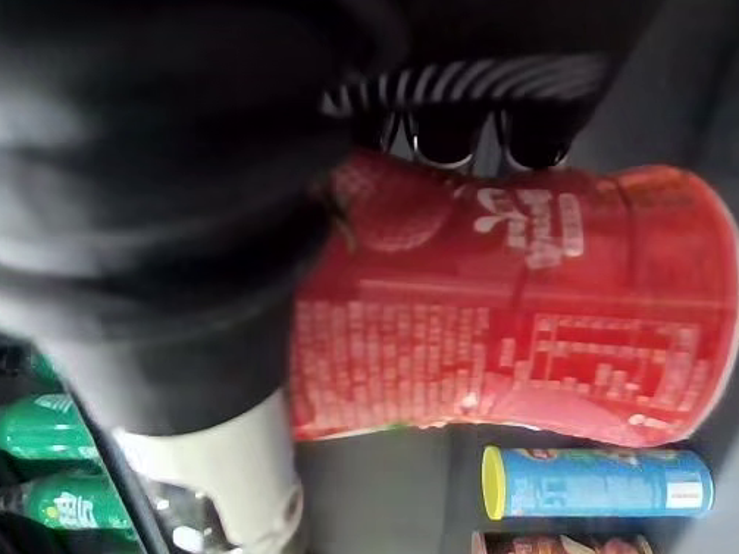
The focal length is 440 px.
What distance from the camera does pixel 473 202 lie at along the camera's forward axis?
0.285 ft

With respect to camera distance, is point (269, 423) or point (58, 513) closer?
point (269, 423)

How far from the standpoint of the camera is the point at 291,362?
7.8 cm

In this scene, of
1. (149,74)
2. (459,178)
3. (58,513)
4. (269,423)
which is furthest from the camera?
(58,513)

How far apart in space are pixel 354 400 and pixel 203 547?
1.45 inches

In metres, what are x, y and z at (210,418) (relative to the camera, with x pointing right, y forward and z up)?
(-0.023, 0.063, -0.021)

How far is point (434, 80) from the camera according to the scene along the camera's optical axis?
8.1cm

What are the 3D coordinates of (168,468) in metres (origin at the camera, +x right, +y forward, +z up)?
(-0.031, 0.066, -0.030)

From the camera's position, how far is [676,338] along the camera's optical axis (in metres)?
0.080

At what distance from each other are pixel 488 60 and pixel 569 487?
1.114 ft

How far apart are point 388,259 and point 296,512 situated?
0.166ft

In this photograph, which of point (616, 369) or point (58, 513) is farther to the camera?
point (58, 513)

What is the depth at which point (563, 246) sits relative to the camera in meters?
0.082

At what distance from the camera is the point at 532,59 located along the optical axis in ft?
0.248

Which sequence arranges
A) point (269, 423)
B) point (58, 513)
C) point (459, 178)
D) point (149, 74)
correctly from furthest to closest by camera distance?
point (58, 513), point (459, 178), point (269, 423), point (149, 74)

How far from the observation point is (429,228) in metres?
0.082

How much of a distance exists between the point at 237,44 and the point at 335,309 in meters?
0.042

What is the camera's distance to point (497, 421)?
89mm

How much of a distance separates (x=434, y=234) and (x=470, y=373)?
0.027m

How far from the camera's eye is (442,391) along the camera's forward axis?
8.5 cm

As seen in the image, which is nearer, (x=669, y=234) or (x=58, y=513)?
(x=669, y=234)

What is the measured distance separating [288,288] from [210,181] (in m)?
0.018

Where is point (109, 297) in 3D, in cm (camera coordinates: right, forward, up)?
(-3.0, 5.1, -0.2)
